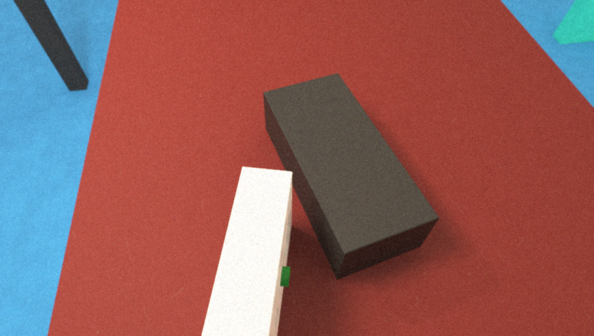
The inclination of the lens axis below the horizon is 54°.
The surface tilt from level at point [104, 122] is 0°.
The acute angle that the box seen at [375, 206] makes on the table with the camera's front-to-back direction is 23°.
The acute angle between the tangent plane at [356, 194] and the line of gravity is 90°.
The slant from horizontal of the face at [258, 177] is 0°.
